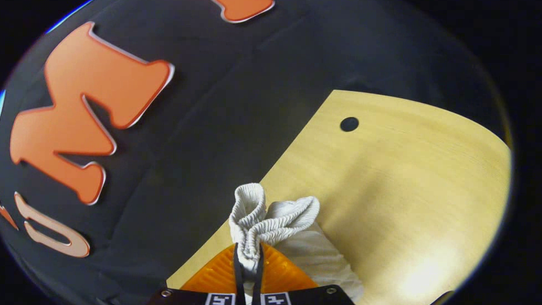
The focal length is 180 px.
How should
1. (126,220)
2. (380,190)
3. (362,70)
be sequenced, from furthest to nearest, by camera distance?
(362,70) > (126,220) > (380,190)

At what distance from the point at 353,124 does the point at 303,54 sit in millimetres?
301

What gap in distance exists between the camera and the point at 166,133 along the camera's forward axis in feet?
1.048

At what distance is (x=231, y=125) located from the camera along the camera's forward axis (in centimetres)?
39.4

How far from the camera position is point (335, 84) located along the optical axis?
21.24 inches

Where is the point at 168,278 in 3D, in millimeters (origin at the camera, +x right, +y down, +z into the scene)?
(-328, 477, 374)

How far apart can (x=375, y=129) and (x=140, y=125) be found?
1.528ft

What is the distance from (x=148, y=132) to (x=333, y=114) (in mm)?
428

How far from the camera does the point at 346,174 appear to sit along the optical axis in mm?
283

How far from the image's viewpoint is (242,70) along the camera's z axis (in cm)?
38.3

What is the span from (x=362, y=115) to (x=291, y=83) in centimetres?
21.8

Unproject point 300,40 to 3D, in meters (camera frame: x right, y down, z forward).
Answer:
(0.105, -0.392, 0.437)

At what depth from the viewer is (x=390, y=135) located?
269 millimetres

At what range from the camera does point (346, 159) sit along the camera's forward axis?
30.4cm

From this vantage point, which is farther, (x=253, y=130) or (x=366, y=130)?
(x=253, y=130)

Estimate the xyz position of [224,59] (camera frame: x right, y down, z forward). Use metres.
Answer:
(-0.099, -0.251, 0.354)

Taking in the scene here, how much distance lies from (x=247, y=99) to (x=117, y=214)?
0.453 metres

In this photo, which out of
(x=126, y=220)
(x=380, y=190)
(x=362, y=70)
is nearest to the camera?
(x=380, y=190)

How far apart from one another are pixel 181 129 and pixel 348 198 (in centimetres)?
34.9

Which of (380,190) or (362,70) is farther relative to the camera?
(362,70)

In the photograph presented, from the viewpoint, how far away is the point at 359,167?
27.5 cm

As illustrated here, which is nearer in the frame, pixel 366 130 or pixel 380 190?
pixel 380 190

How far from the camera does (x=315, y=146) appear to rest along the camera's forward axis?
1.253ft
